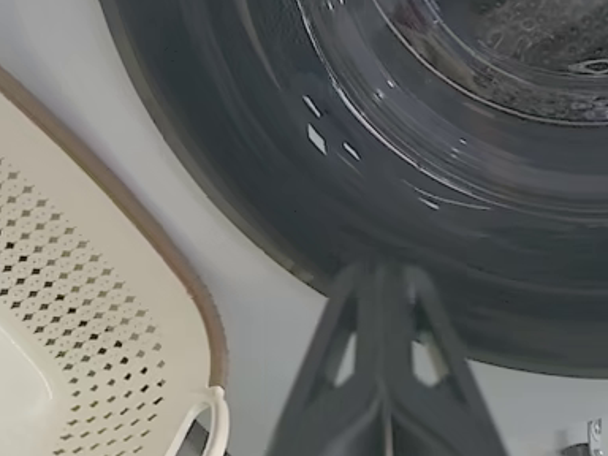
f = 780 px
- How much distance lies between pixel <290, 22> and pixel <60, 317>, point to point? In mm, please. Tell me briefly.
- As the crow flies, pixel <290, 22> to pixel <60, 317> is 268 millimeters.
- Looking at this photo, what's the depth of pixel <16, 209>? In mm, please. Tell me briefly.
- The range from the camera to pixel <16, 209> is 508 millimeters.
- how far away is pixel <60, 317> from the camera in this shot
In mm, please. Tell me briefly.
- Pixel <60, 317> has a depth from the camera of 541 millimeters.
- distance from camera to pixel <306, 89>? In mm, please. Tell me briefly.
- The range from the camera to pixel <306, 89> is 417 millimeters.
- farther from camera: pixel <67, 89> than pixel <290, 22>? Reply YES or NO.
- YES.
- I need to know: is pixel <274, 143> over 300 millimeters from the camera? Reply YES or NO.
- YES.
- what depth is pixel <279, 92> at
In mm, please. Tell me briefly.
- From the lens, pixel <279, 92> is about 417 millimeters away.
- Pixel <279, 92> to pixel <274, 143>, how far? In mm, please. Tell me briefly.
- The straight-line distance between pixel <279, 92> and pixel <274, 143> is 29 millimeters.
